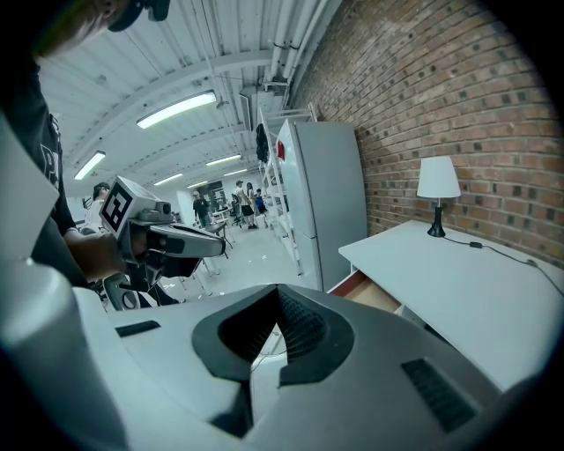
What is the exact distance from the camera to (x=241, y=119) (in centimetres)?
264.9

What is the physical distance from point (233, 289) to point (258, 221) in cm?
260.2

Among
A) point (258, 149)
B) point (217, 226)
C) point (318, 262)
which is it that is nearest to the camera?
point (318, 262)

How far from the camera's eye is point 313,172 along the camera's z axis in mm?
862

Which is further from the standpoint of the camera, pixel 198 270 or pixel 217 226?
pixel 217 226

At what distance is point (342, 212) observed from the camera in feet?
3.156

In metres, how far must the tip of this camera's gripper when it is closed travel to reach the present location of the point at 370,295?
0.688

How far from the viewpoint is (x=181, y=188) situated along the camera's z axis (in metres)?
3.559

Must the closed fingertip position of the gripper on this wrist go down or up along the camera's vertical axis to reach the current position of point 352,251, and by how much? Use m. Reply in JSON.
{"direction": "down", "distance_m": 0.087}

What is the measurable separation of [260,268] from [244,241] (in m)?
1.402

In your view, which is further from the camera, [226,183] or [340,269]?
[226,183]

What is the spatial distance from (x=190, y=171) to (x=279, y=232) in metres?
3.383

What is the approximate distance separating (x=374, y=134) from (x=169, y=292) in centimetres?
314.7

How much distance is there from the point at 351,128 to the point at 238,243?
10.370ft

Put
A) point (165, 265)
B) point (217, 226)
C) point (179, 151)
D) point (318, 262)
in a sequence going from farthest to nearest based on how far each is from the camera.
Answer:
point (179, 151) → point (217, 226) → point (318, 262) → point (165, 265)

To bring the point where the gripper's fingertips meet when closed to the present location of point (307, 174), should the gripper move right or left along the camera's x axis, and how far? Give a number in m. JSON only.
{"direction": "right", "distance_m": 0.198}

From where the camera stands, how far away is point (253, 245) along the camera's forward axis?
9.587 feet

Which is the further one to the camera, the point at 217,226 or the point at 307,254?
the point at 217,226

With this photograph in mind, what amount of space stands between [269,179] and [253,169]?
1.980m

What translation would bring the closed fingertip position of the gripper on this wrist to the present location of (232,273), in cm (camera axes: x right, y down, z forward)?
(-74.5, 79.5, 187.7)

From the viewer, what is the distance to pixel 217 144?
332.2cm

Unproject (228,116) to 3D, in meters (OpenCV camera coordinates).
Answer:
(-1.122, -2.332, 2.404)

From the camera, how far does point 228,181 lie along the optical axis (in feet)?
12.327

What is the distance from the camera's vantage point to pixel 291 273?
1694 mm

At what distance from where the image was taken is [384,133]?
0.658 m

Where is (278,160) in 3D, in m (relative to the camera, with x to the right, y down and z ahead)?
(-0.010, -0.653, 1.360)

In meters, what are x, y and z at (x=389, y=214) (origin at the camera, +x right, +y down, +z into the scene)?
(0.839, -0.049, 0.829)
